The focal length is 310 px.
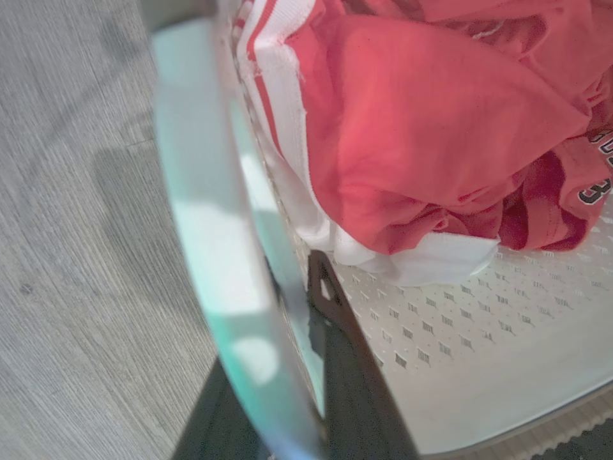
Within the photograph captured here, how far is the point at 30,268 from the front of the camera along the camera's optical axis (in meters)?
0.249

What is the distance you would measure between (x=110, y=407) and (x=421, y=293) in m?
0.324

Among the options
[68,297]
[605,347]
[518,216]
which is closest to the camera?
[605,347]

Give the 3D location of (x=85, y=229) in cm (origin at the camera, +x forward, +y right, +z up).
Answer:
(24.6, -17.7, 0.0)

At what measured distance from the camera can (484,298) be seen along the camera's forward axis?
0.181 m

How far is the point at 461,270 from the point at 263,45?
157mm

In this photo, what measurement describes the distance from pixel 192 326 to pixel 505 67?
0.967 feet

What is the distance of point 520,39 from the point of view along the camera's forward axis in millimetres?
115

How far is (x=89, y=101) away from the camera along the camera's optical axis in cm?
21.6

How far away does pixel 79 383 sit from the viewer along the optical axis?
295mm

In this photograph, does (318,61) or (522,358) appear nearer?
(318,61)

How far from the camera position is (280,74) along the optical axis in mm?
106

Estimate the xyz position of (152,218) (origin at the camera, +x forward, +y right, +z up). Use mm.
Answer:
(252, -125, 10)

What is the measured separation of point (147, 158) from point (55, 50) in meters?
0.091

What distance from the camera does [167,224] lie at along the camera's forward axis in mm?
256

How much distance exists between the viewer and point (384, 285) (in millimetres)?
192

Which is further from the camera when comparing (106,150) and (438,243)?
(106,150)
